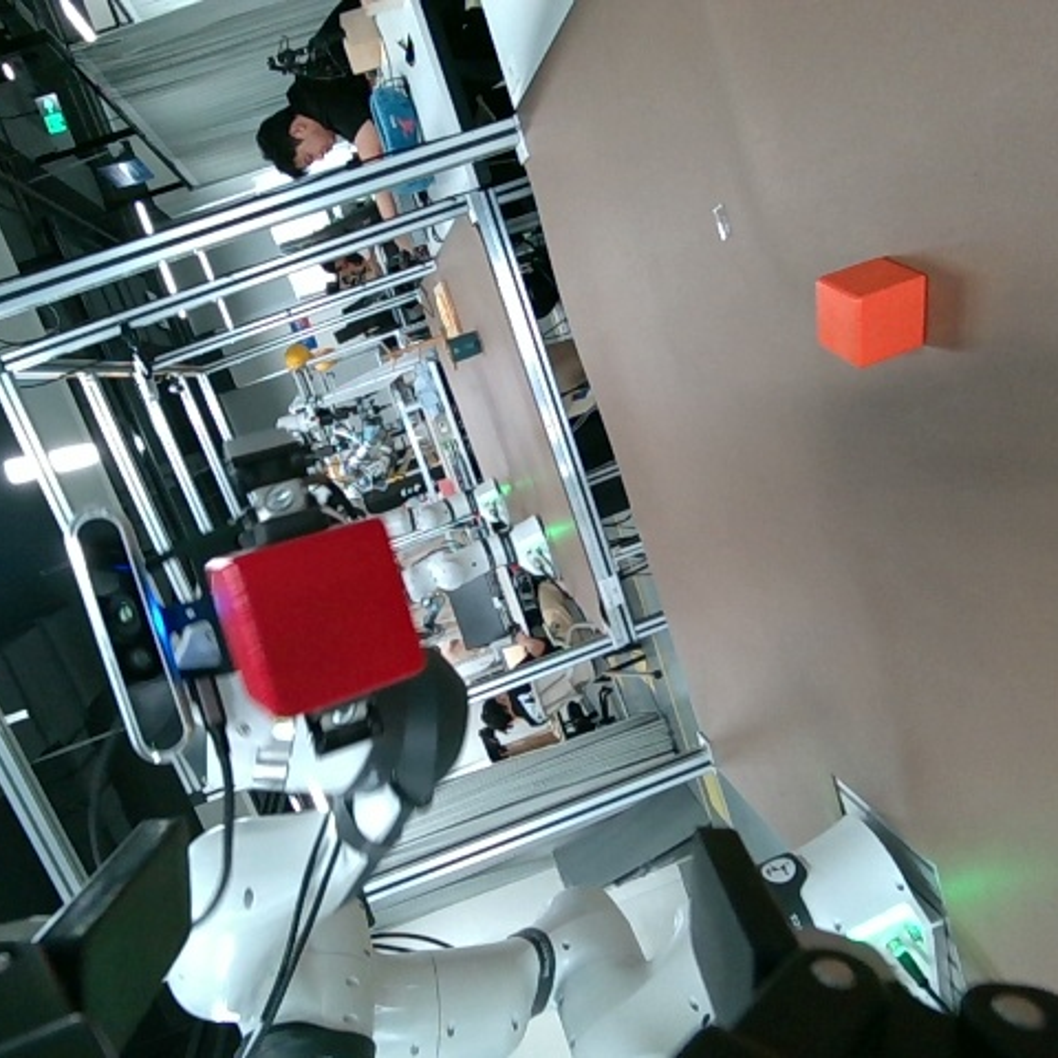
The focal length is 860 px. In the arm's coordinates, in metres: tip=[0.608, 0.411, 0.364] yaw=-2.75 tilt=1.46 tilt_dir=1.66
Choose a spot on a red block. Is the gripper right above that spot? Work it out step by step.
Red block: at (316, 616)
Going straight down, the gripper lands: right of the picture
Offset right in the picture ~ -0.069 m
Offset up in the picture ~ -0.104 m
Picture right, in the arm's axes = (cos(yaw), sin(yaw)) = (cos(-2.75), sin(-2.75)) = (-0.924, -0.382)
Picture up, in the arm's axes = (-sin(yaw), cos(yaw)) = (0.382, -0.924)
Move = offset right * picture right + offset up * picture up = -0.069 * (-0.924, -0.382) + (-0.104) * (0.382, -0.924) = (0.024, 0.122) m
Goal = tip + move = (0.608, 0.411) + (0.024, 0.122) = (0.632, 0.533) m
Length of the move = sqrt(0.024**2 + 0.122**2) = 0.124 m
Lined up (within 0.02 m)? 0.124 >= 0.02, so no
